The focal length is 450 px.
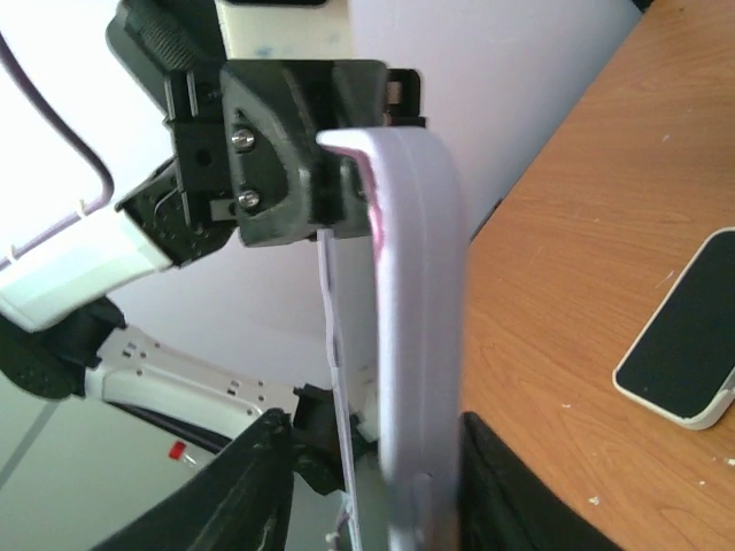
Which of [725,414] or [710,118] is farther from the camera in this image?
[710,118]

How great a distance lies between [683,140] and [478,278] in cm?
28.0

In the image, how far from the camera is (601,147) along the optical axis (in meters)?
0.557

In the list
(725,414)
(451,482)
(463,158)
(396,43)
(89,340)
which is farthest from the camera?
(463,158)

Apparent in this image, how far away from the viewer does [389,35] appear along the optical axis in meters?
0.677

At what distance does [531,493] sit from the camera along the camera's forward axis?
0.201 ft

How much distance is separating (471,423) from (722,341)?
30.1 centimetres

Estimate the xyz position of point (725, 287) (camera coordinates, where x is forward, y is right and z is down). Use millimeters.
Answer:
(313, 252, 10)

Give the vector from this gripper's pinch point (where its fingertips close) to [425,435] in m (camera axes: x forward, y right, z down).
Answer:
(-0.026, 0.008, -0.008)

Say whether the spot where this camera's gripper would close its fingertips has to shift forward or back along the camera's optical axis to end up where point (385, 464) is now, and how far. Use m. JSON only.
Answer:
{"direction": "back", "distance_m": 0.024}

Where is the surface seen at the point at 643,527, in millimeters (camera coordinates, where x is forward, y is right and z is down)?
(282, 176, 161)

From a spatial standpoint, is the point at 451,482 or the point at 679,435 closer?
the point at 451,482

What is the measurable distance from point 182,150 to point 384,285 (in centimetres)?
14.3

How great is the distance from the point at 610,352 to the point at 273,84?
1.168 feet

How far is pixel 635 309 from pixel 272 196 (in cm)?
34.6

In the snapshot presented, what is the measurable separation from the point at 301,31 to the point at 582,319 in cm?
36.9

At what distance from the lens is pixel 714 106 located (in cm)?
43.6

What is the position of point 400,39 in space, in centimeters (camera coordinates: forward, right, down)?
(68.1, 5.1, -35.7)

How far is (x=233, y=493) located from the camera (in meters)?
0.060

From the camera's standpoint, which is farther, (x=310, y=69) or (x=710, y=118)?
(x=710, y=118)

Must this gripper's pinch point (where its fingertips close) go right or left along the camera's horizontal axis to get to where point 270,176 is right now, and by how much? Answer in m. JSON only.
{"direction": "left", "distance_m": 0.035}

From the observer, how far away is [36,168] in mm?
638

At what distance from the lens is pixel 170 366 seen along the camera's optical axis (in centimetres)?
43.3

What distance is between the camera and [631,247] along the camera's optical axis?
42.3 cm

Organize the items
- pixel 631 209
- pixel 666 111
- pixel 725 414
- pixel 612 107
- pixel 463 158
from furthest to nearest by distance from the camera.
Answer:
pixel 463 158
pixel 612 107
pixel 666 111
pixel 631 209
pixel 725 414

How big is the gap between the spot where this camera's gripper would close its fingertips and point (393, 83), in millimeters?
145

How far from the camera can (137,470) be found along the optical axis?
0.861 m
